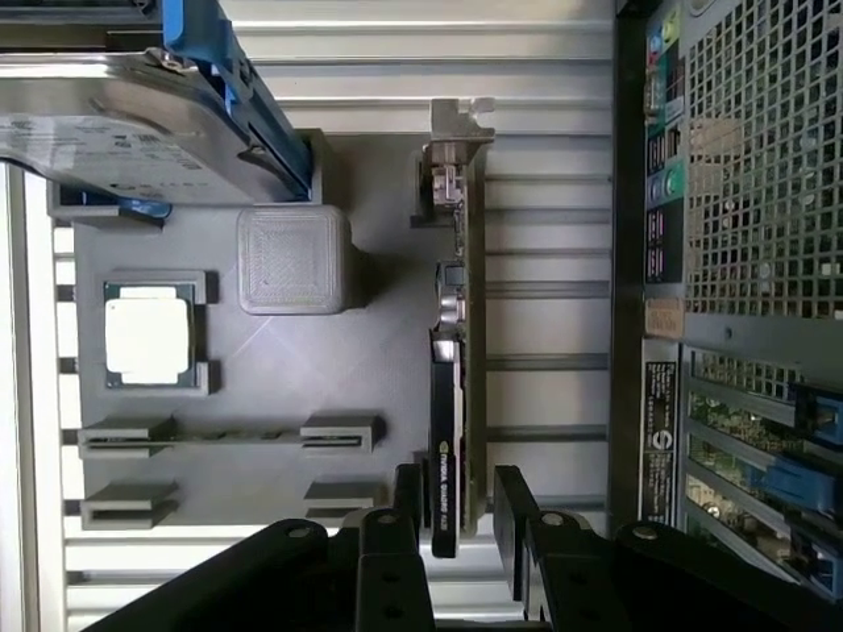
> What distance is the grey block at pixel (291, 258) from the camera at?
136 mm.
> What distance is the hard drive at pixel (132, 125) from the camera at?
158 mm.
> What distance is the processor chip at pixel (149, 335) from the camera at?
260 mm.
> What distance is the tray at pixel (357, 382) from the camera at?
277 mm.
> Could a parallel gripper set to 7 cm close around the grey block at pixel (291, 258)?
Yes.
